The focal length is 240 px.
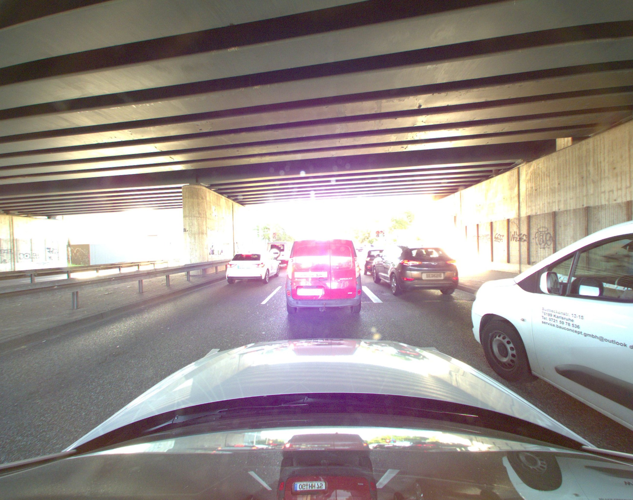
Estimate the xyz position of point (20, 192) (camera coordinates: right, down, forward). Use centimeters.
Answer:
(-1931, -359, 1522)

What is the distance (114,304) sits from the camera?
6.06 meters

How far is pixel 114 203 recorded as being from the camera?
1872 cm

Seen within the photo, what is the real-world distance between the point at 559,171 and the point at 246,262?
12200mm

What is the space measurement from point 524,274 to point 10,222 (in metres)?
33.0

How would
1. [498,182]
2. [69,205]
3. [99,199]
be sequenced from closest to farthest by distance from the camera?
[498,182]
[99,199]
[69,205]

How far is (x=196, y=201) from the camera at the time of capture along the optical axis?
12.4m

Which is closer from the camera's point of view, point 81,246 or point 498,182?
point 498,182

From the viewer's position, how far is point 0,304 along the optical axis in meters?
3.97

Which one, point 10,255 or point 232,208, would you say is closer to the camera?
point 232,208

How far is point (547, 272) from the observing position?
2.19 meters

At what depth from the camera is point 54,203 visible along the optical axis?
703 inches

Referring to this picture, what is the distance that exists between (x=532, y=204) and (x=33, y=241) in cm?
3621

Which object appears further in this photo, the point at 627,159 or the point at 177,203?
the point at 177,203

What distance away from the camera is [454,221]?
1510 cm

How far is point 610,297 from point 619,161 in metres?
8.46

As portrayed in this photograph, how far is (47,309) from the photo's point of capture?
5604 millimetres

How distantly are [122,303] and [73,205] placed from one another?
19636 mm

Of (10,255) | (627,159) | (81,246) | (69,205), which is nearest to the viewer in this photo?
(627,159)

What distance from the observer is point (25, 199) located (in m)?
16.3

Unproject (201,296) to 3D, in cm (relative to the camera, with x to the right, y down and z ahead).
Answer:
(-396, 155, 786)

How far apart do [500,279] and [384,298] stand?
4.31 meters

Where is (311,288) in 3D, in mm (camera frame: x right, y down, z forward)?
(-202, 874, 5221)
